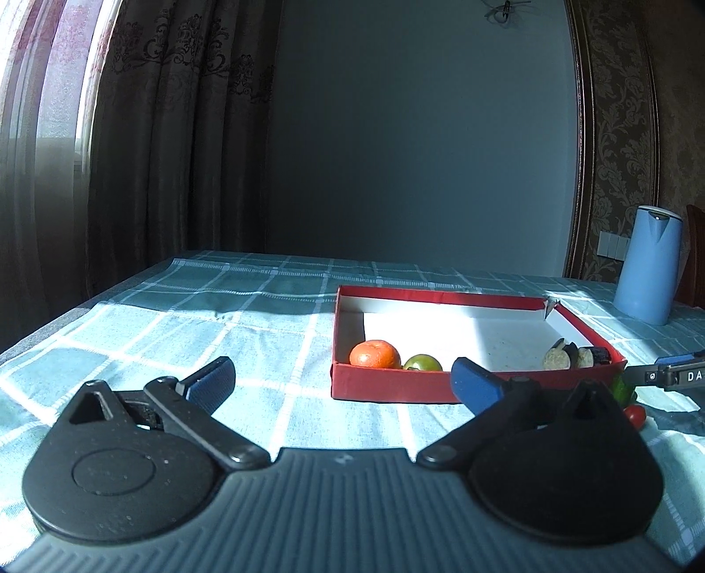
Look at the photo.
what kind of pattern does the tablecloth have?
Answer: it has a check pattern made of pale crossing lines.
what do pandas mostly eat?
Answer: pandas mostly eat bamboo.
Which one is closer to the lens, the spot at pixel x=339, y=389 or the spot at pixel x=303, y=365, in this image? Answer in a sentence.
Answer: Pretty sure it's the spot at pixel x=339, y=389.
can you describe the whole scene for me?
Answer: a table covered in a blue-green cloth fills the middle of the view, with an open red box holding an orange fruit, a green one and some small dark and pale items. a light blue jug stands on the right, and part of another gripper-like device pokes in from that side. behind the table there are long dark curtains, a plain wall and some patterned wallpaper, with sunlight falling across the cloth.
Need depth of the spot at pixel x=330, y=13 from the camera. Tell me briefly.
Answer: Around 108.7cm.
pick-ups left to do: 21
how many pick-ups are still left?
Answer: 21 pick-ups
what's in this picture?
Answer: a gripper faces a table with a checked cloth, where a shallow red box holds a few items and a blue jug stands off to the right.
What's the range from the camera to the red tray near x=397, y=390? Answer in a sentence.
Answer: The camera is 24.2cm from the red tray near x=397, y=390.
